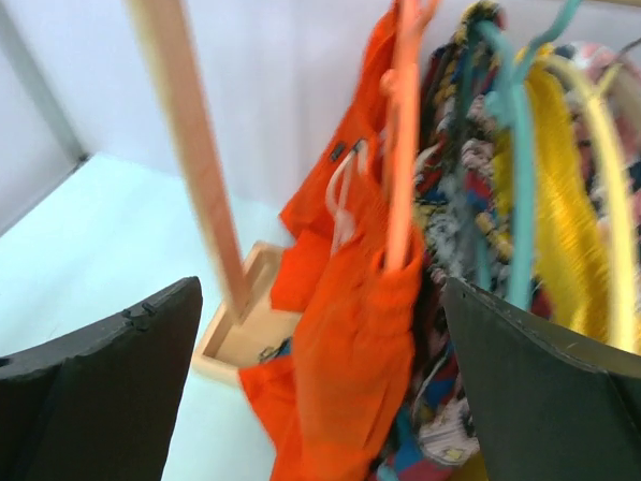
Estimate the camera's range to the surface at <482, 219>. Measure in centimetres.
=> 30cm
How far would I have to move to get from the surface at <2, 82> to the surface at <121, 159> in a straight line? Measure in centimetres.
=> 25cm
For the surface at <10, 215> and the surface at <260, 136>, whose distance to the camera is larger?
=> the surface at <10, 215>
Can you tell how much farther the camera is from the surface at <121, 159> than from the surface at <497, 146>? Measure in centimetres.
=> 63cm
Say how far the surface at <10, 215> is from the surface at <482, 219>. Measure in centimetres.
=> 91cm
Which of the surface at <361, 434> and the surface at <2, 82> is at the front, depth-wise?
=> the surface at <361, 434>
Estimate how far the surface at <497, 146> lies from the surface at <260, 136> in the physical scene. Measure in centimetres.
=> 48cm
